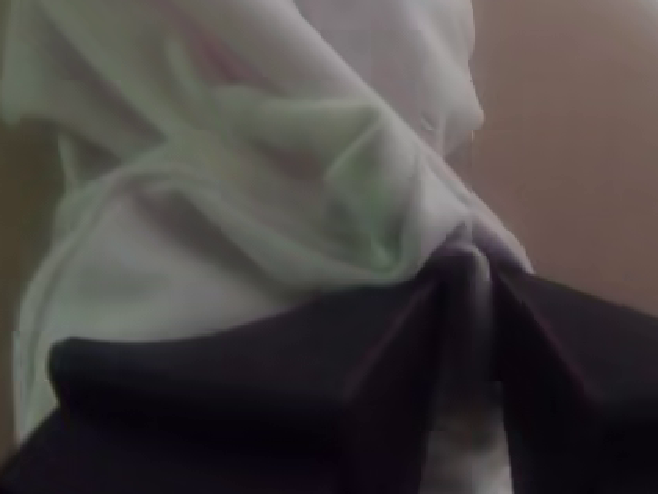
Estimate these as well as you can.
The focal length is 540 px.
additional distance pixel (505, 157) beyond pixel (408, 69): 2 inches
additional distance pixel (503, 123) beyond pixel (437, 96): 2 inches
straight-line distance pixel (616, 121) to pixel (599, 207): 2 inches
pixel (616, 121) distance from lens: 9 inches
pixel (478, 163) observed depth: 9 inches
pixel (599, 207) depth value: 9 inches
